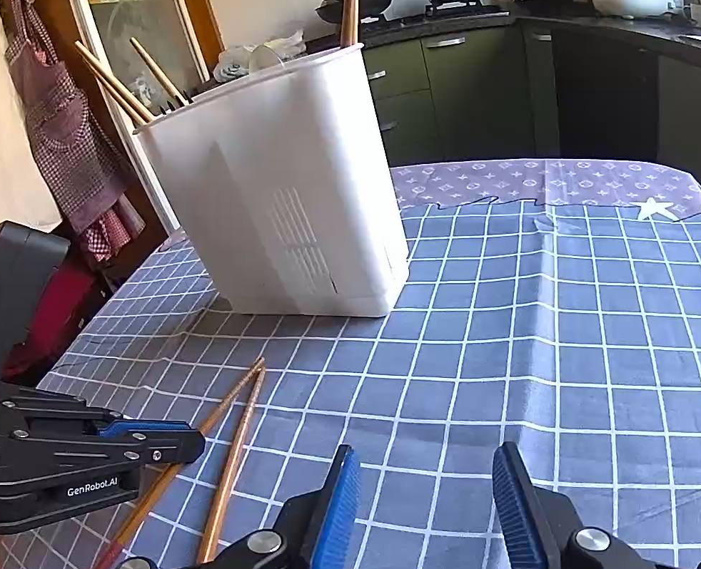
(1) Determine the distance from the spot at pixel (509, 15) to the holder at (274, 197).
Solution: Straight line: 66.1 in.
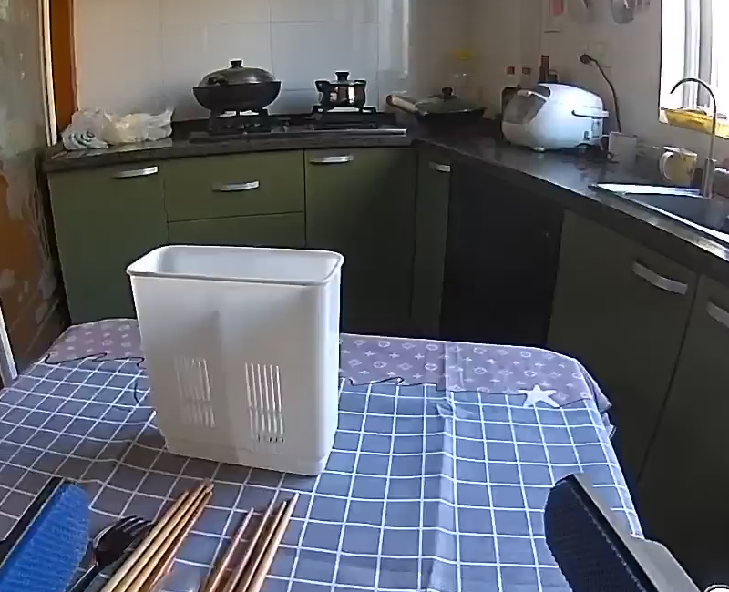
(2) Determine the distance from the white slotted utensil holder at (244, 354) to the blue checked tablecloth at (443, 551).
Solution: Straight line: 7.4 in.
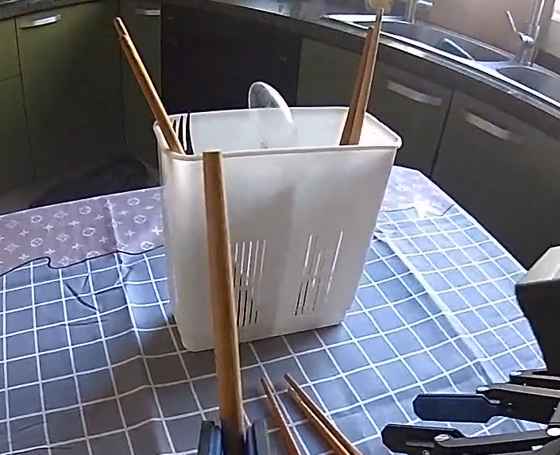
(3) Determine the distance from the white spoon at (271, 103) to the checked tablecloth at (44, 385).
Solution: Straight line: 9.7 in.
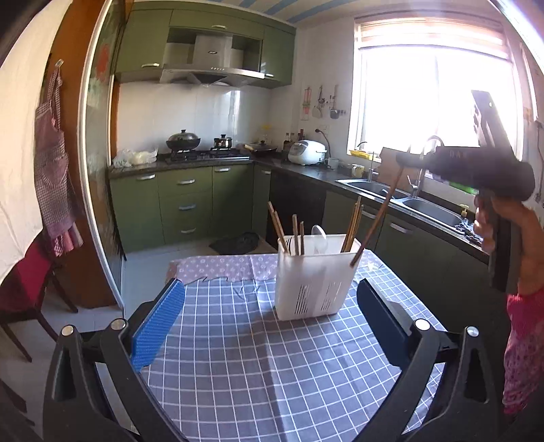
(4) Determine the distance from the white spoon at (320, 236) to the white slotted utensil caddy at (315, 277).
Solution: Straight line: 3.1 in.
